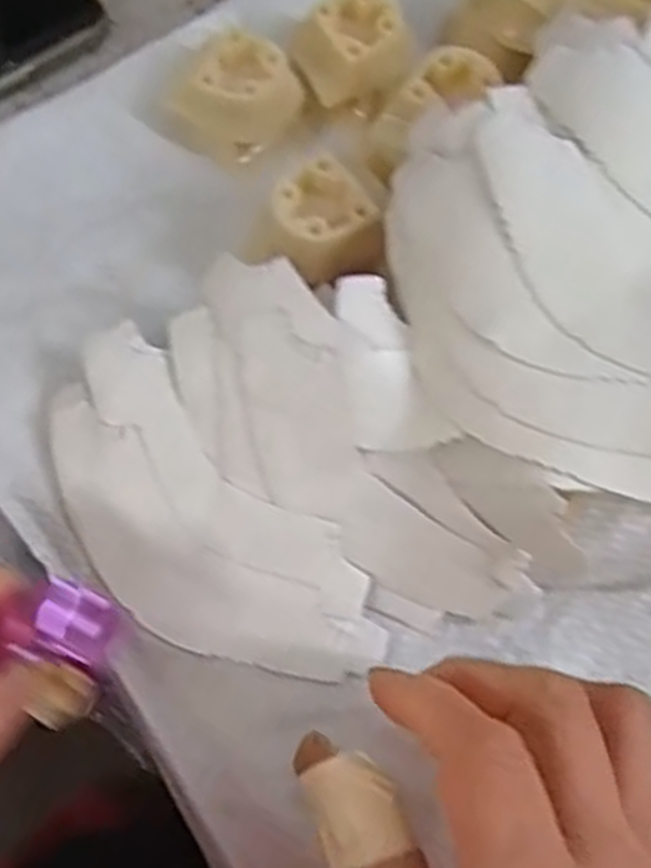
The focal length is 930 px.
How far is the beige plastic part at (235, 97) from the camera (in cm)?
35.1
